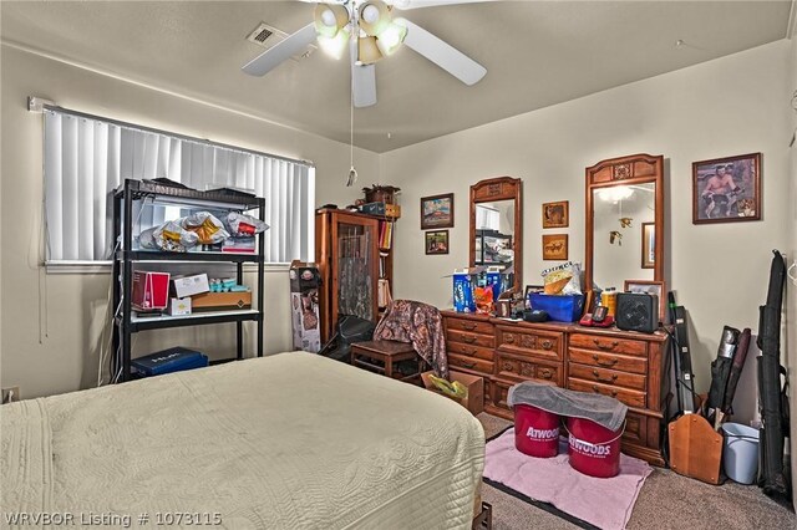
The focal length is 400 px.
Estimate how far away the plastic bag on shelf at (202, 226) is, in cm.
284.0
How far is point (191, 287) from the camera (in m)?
2.807
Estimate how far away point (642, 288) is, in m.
2.754
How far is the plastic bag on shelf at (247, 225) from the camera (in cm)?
304.9
